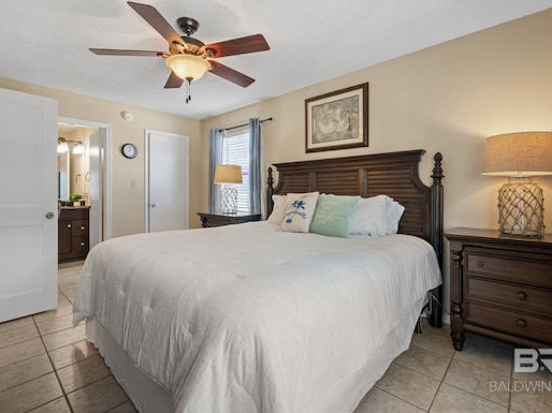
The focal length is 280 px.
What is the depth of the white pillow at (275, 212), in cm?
319.5
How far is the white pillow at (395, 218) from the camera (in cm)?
255.3
